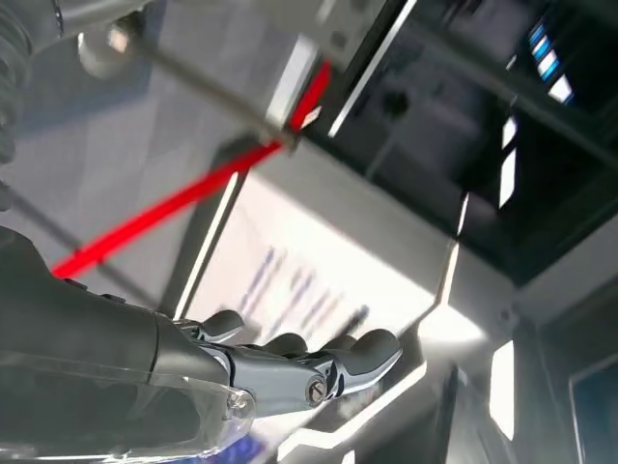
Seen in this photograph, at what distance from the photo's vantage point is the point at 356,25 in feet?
3.307

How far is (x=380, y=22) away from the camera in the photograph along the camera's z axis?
986 mm

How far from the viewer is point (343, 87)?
3.403ft

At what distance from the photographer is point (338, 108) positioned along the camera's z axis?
105.1 cm

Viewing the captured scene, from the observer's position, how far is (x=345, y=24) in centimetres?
101.9

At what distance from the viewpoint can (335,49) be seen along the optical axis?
40.76 inches

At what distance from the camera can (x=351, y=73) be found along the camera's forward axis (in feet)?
3.367

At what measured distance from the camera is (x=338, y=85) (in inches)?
41.13
